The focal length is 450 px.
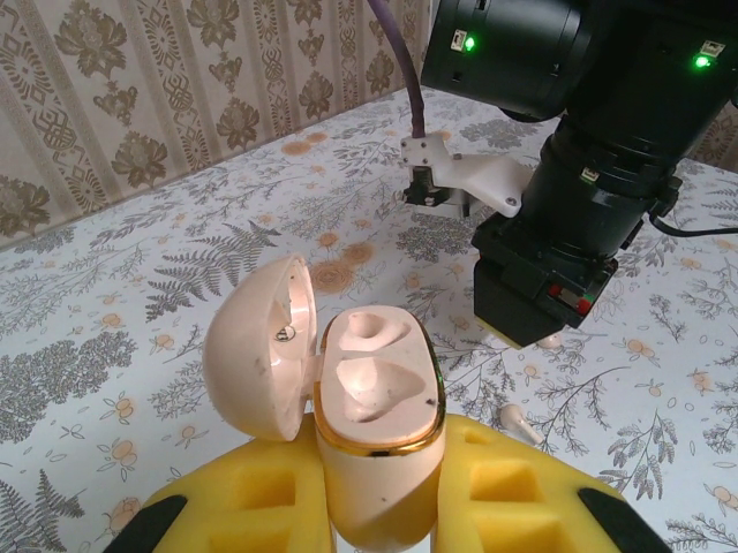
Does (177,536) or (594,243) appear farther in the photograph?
(594,243)

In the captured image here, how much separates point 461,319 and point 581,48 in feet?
0.81

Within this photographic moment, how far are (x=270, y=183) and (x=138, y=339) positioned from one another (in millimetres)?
254

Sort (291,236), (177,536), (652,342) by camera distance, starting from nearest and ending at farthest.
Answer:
(177,536) → (652,342) → (291,236)

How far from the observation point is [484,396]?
328 millimetres

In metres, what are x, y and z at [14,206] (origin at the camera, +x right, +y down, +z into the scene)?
(-0.390, -0.077, 0.483)

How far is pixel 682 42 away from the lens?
163 mm

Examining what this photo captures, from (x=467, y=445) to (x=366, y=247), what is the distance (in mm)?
389

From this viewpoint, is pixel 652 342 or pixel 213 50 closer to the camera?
pixel 652 342

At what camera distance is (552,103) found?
183 mm

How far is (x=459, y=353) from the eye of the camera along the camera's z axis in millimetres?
358

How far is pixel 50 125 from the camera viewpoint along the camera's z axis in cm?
47.2

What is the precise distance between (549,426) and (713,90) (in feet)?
0.74

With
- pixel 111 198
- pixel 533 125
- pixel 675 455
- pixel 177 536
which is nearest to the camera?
pixel 177 536

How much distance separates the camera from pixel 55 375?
346mm

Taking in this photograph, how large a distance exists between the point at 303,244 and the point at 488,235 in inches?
10.56

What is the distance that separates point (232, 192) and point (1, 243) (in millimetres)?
253

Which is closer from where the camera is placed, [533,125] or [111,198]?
[111,198]

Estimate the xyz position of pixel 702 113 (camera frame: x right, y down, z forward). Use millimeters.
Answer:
(131, -65, 177)

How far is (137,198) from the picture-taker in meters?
0.53

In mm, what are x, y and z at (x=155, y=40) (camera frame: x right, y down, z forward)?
(-247, -268, 504)

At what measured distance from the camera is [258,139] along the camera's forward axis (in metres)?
0.66

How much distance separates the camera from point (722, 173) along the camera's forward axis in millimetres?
557
